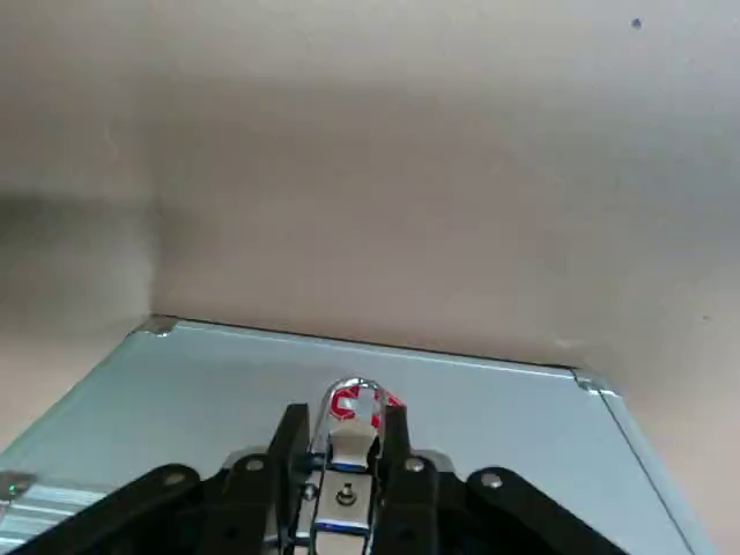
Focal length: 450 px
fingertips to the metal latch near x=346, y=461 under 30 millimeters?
Yes.

